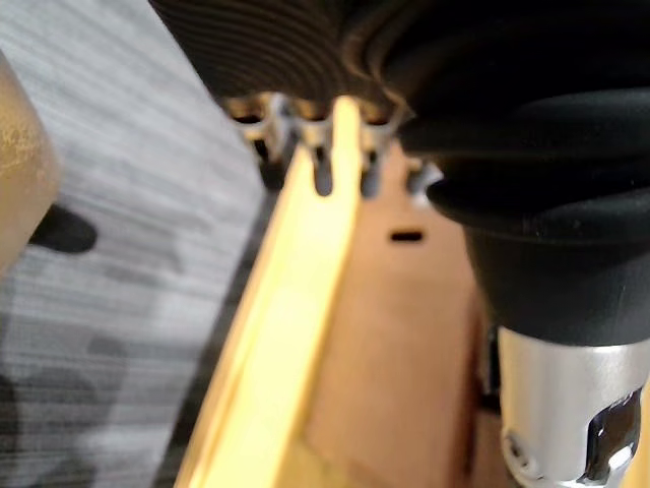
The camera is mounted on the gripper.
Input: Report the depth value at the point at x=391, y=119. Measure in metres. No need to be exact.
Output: 0.12
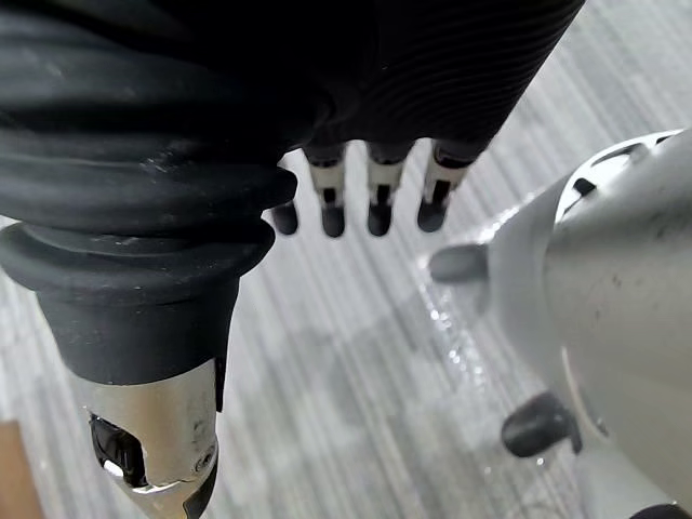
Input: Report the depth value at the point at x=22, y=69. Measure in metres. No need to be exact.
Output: 0.04
